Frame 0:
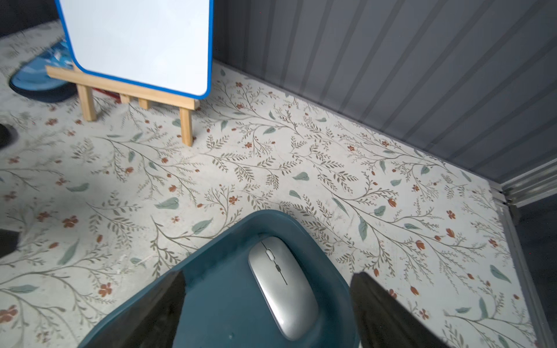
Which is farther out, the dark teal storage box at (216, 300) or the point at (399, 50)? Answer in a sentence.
That would be the point at (399, 50).
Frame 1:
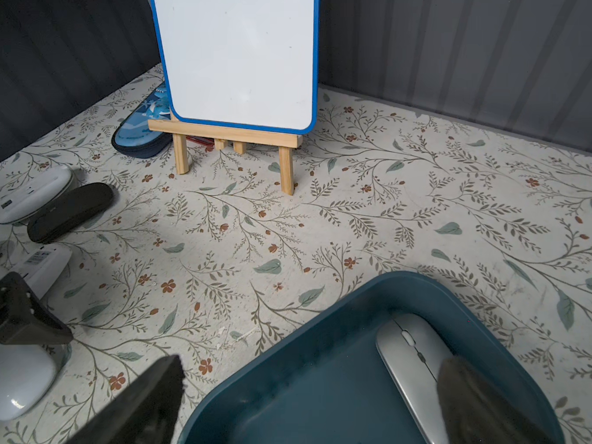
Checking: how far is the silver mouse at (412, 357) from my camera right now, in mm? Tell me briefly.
Around 258mm.
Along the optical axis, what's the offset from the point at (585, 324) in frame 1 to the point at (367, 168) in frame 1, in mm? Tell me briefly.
Roughly 158mm.
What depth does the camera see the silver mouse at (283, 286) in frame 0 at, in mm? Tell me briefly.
237mm.
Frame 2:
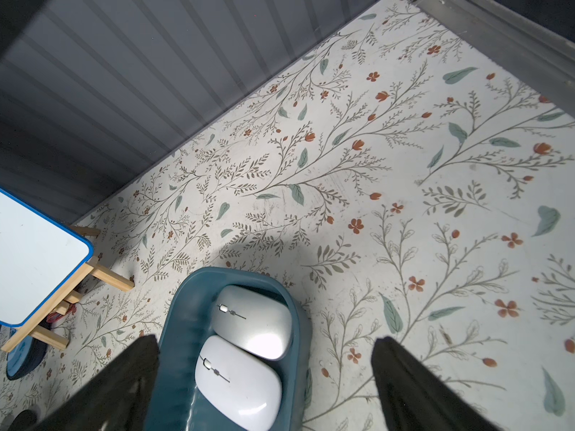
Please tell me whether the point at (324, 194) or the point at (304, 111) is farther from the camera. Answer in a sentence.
That would be the point at (304, 111).
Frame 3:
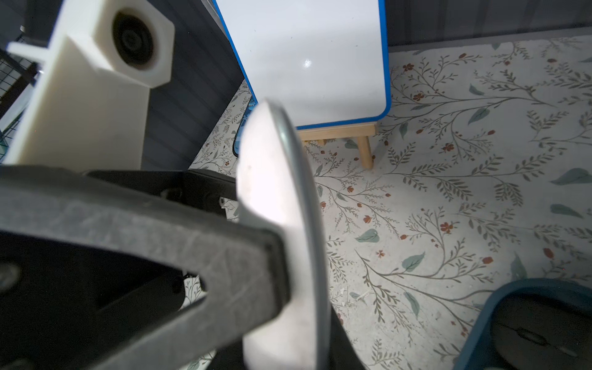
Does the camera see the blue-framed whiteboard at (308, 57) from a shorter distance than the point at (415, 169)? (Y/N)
Y.
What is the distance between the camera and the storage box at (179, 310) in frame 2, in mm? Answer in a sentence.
The storage box at (179, 310) in frame 2 sits about 282mm away.
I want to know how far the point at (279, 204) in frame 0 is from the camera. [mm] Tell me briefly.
324mm or so.
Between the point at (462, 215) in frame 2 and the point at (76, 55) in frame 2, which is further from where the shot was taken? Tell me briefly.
The point at (76, 55) in frame 2.
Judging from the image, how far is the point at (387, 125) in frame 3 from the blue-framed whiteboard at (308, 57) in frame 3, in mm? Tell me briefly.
Close to 189mm.
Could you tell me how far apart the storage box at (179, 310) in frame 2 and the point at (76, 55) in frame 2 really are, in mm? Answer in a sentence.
That's roughly 419mm.
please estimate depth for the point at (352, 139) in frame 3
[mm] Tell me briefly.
Looks like 394mm.
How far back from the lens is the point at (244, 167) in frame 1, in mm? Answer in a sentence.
Its depth is about 468mm.
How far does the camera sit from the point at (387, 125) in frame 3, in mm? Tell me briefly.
About 370mm from the camera.
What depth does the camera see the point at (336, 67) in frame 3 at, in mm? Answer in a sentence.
The depth is 266mm.
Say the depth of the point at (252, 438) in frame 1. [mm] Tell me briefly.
Depth: 267mm.
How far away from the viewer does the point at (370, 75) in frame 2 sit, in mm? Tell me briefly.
About 361mm from the camera.
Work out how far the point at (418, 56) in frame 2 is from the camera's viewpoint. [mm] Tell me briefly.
338mm.
